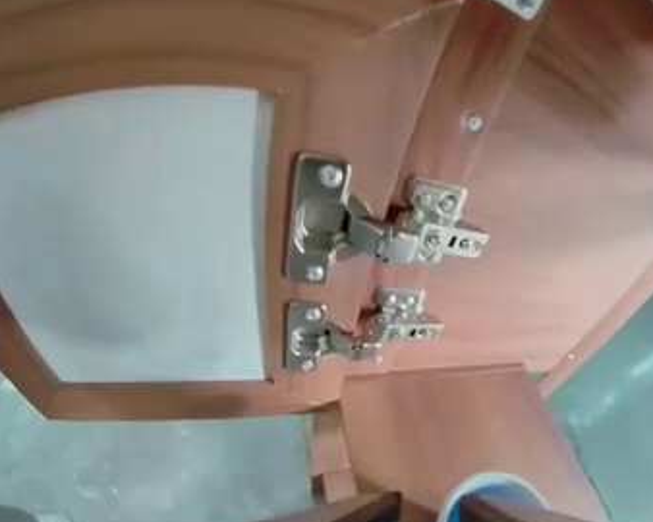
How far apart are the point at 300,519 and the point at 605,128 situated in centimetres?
25.6

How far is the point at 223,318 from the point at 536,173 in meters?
0.213

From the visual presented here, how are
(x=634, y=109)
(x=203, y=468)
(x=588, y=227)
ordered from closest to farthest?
(x=634, y=109) → (x=588, y=227) → (x=203, y=468)

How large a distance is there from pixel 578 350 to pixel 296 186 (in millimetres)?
392

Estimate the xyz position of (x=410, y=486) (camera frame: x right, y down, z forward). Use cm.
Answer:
(5.3, 17.0, 17.1)

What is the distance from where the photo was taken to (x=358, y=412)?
0.738 ft

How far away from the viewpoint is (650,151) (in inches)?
5.20

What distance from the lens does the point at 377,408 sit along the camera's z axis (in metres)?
0.227

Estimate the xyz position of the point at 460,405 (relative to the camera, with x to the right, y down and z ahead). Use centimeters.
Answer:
(12.2, 13.4, 22.8)

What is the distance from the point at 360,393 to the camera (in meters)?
0.239

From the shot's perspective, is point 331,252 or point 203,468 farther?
point 203,468

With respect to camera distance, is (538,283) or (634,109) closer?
(634,109)

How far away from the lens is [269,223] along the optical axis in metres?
0.150

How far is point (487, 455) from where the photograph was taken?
0.186 meters

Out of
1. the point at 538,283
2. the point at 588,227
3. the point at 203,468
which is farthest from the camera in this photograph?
the point at 203,468

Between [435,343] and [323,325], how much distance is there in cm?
11.0

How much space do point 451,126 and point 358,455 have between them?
0.759ft

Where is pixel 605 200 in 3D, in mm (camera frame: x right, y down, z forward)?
(199, -63, 158)

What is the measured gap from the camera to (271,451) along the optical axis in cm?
55.3

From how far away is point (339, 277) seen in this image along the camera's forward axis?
0.548ft

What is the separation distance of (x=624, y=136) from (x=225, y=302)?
280 millimetres

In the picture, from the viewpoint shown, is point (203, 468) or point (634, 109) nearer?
point (634, 109)

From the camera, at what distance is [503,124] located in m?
0.138
